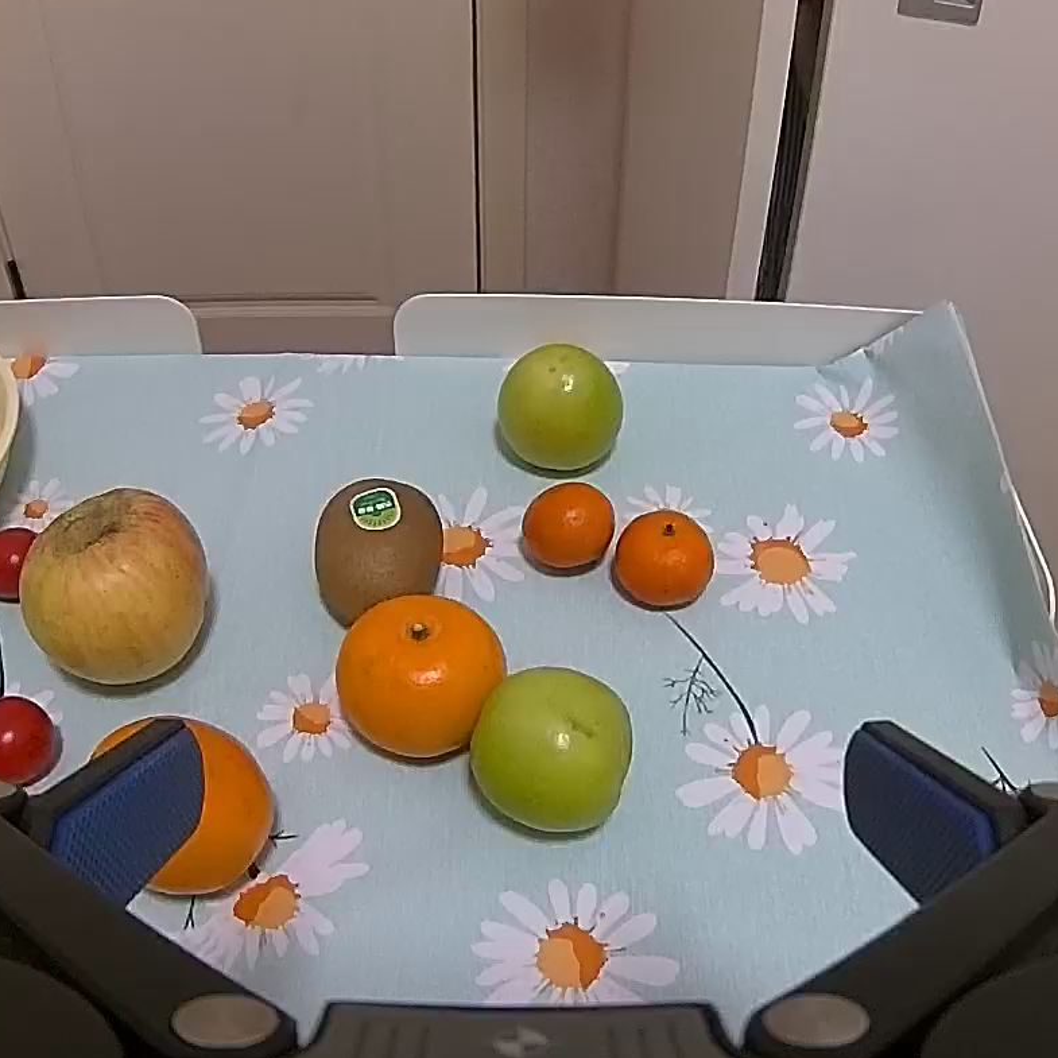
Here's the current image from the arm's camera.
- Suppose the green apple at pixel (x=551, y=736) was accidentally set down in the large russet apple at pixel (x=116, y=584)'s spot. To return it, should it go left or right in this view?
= right
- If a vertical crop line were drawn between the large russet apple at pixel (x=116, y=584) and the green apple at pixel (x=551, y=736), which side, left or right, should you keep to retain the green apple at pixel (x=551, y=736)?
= right
